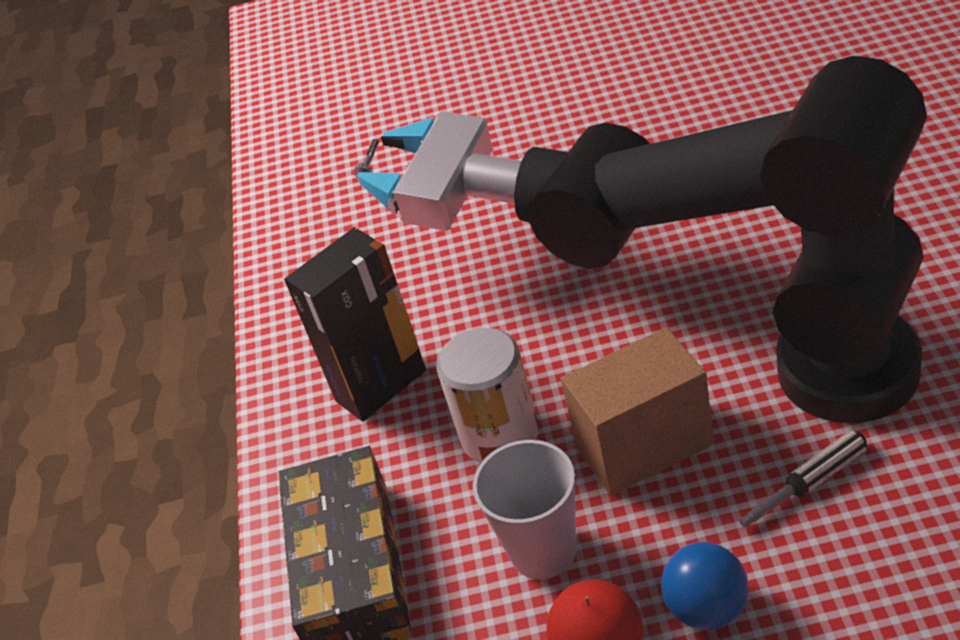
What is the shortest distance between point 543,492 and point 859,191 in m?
0.356

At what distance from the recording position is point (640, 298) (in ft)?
4.123

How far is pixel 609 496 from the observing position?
1094 mm

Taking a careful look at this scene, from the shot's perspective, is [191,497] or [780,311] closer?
[780,311]

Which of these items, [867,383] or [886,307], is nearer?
[886,307]

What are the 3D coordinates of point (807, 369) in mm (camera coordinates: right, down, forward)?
(288, 43, 1104)

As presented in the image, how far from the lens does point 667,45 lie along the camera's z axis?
1558 millimetres

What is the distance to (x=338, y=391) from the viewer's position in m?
1.209

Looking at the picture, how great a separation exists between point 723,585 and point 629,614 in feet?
0.242

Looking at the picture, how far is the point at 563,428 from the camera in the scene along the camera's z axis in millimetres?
1158

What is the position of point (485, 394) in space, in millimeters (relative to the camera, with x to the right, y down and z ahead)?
(5, 64, 1072)

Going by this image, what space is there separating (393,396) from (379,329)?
8.6cm

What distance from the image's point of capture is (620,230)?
1.140 meters

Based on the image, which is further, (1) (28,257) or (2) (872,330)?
(1) (28,257)

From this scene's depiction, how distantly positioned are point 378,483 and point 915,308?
1.723 ft

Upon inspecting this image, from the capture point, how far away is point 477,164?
1.214 meters

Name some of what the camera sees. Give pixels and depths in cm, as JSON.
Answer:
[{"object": "can", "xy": [487, 391], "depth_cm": 107.0}, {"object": "screwdriver", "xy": [812, 473], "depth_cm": 104.5}]

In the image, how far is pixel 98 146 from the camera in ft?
10.938
